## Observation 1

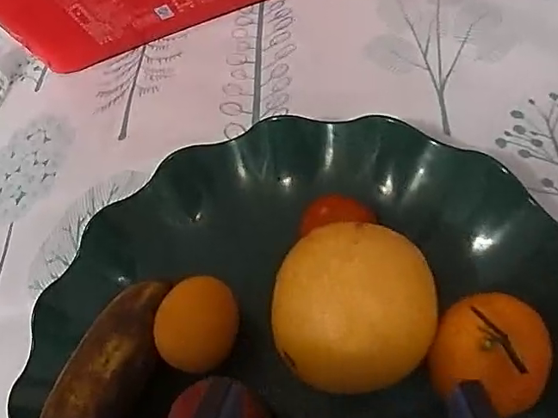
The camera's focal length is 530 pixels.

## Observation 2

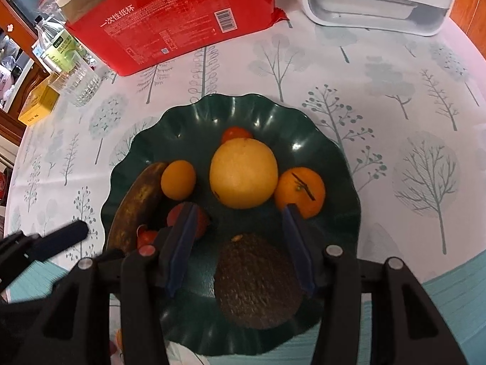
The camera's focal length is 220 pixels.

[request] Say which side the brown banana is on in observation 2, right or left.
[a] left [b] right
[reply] a
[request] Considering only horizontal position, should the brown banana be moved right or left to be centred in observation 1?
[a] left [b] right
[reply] b
